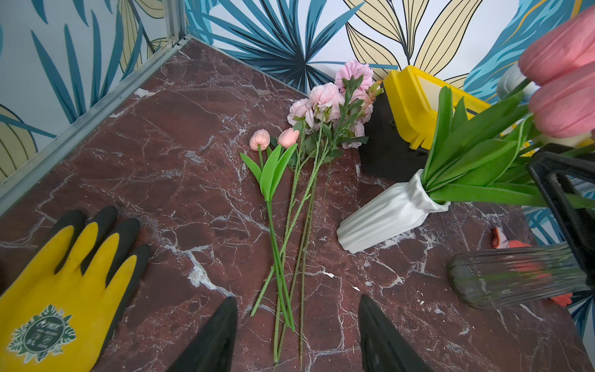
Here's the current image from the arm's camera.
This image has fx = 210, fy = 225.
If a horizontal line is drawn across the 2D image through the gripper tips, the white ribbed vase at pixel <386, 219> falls above it.
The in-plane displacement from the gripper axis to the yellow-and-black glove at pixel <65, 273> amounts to 246 mm to the left and 90 mm down.
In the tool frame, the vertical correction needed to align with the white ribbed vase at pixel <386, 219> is 81 mm down.
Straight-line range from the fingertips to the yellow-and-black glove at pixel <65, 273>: 279 mm.
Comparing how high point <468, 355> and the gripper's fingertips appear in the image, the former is lower.
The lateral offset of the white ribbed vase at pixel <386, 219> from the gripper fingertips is 124 mm to the right.
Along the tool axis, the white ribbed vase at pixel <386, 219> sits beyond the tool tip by 174 mm.
